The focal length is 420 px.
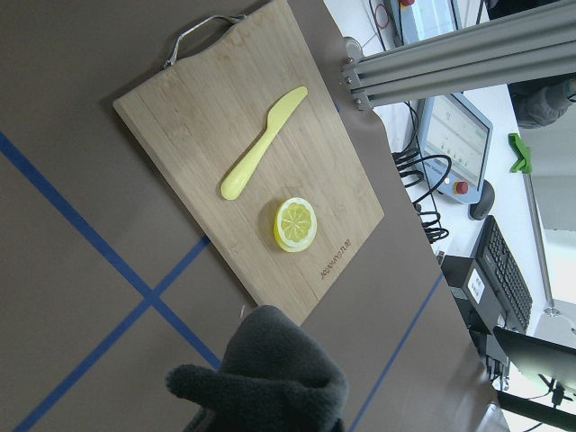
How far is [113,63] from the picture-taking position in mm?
369

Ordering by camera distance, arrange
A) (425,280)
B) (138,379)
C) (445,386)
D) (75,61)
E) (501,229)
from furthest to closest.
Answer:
1. (501,229)
2. (445,386)
3. (425,280)
4. (138,379)
5. (75,61)

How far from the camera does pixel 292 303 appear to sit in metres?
0.51

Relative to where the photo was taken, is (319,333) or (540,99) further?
(540,99)

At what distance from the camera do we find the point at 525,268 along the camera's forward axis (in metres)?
1.35

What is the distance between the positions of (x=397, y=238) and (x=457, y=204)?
1.380ft

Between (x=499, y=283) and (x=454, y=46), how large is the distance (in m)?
0.85

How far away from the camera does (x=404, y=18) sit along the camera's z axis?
30.87 inches

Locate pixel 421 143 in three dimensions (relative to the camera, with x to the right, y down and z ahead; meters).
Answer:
(0.267, -0.150, 0.839)

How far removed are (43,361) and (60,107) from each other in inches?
8.25

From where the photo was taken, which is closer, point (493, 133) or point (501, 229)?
point (493, 133)

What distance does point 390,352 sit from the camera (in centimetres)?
67.9

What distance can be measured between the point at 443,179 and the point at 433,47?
0.27 m

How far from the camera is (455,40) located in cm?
44.4

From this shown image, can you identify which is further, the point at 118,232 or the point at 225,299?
the point at 225,299

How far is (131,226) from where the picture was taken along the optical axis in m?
0.39

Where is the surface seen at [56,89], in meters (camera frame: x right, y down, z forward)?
(-0.189, -0.105, 0.340)

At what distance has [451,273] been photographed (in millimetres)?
955

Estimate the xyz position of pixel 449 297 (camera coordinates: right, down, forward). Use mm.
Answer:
(308, 151, 801)

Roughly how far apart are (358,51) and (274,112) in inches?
10.67

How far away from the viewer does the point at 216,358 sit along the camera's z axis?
0.46 metres

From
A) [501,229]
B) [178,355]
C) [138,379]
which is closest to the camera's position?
[138,379]

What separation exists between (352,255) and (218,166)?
243 mm
